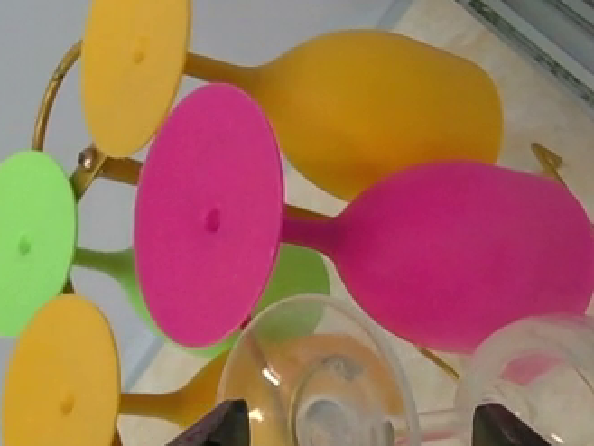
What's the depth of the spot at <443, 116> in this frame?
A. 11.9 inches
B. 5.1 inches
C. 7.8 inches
A.
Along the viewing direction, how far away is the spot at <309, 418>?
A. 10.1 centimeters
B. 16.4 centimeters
B.
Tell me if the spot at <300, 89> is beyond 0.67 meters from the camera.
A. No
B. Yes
A.
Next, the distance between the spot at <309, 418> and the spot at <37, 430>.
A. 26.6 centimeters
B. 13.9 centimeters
B.
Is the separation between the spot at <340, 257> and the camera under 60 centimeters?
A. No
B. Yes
B.
